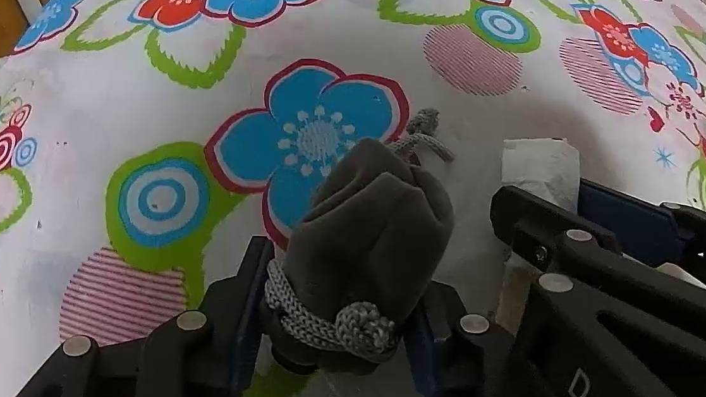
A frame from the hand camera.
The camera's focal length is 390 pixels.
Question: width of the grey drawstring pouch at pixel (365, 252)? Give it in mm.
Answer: 31 mm

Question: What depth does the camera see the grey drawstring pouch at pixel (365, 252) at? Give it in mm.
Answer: 78 mm

